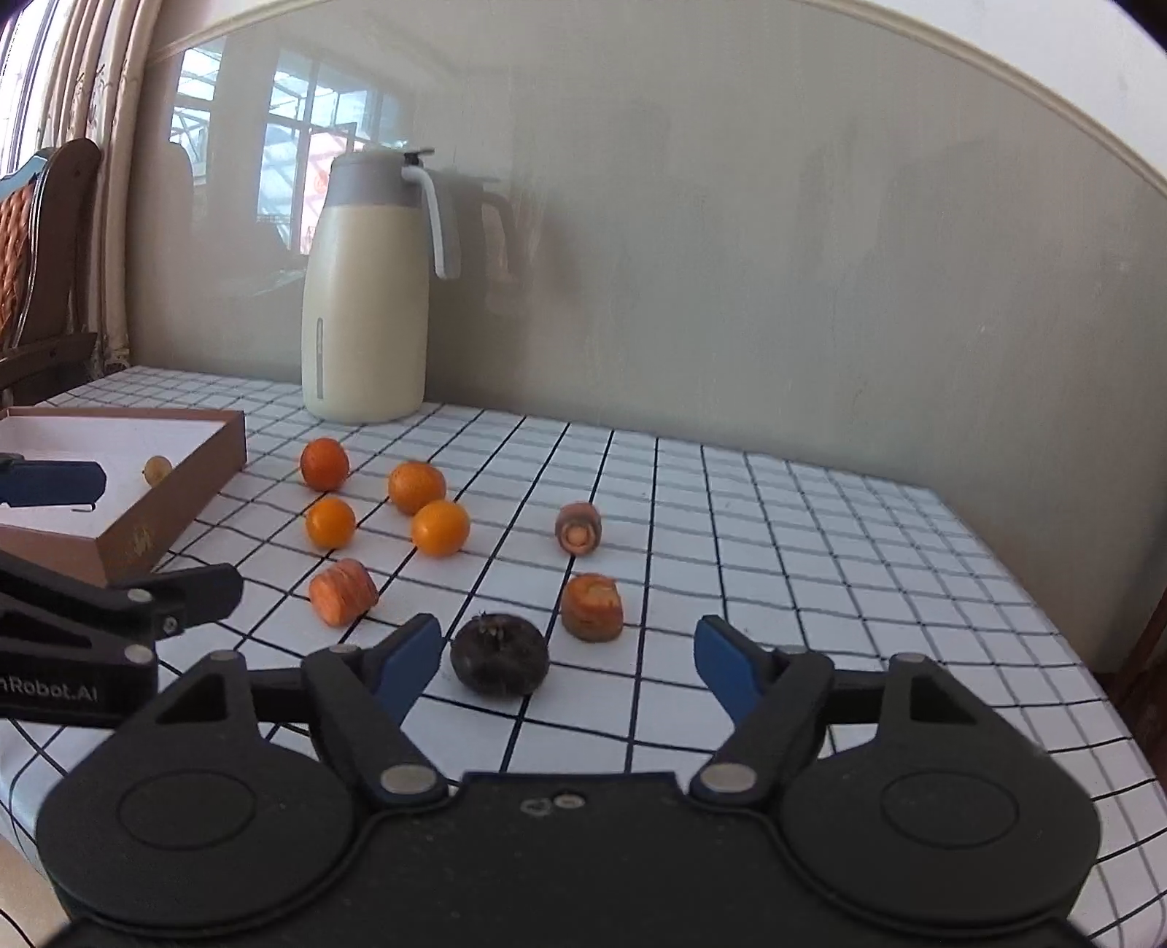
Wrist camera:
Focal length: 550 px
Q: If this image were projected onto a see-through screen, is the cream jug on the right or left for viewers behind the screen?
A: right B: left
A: A: right
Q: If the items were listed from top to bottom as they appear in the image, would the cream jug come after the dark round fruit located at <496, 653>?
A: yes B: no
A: B: no
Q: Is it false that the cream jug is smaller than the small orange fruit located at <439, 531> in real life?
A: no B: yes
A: B: yes
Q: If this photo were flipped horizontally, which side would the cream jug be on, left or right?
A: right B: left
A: A: right
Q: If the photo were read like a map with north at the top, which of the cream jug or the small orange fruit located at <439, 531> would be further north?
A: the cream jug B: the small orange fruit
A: A: the cream jug
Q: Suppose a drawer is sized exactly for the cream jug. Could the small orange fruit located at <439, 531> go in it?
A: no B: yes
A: B: yes
